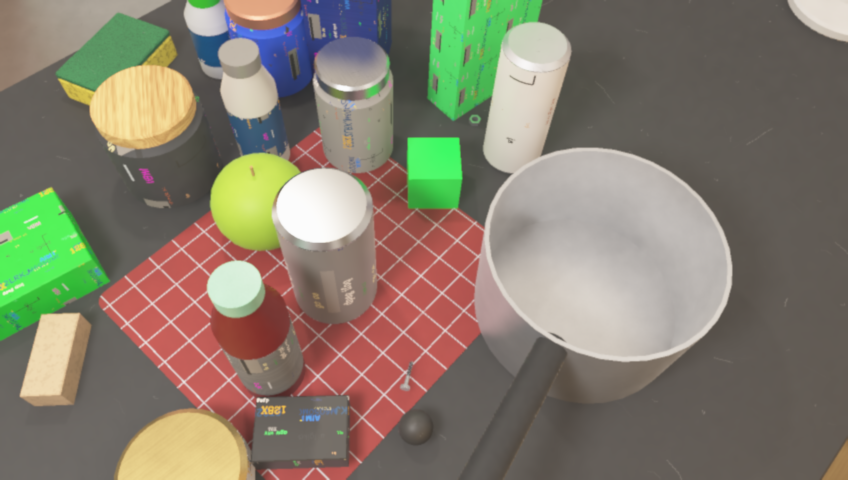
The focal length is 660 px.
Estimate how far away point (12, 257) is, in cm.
49.8
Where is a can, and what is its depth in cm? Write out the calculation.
Pixel: (328, 243)
Edges: (281, 248), (374, 243)
Span in pixels = √((374 − 281)² + (248 − 243)²) = 93 px
True span ≈ 6.2 cm
Distance = focal length × true span / span in pixels = 660 × 6.2 / 93 = 44.0 cm
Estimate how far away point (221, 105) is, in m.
0.63
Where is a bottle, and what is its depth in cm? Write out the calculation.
Pixel: (255, 331)
Edges: (218, 342), (290, 318)
Span in pixels = √((290 − 218)² + (342 − 318)²) = 76 px
True span ≈ 4.4 cm
Distance = focal length × true span / span in pixels = 660 × 4.4 / 76 = 38.2 cm
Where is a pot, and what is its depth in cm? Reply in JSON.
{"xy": [590, 285], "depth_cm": 54.2}
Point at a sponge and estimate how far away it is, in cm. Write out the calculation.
Pixel: (115, 55)
Edges: (59, 80), (163, 28)
Span in pixels = √((163 − 59)² + (80 − 28)²) = 116 px
True span ≈ 10.6 cm
Distance = focal length × true span / span in pixels = 660 × 10.6 / 116 = 60.3 cm
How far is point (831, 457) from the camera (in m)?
0.48
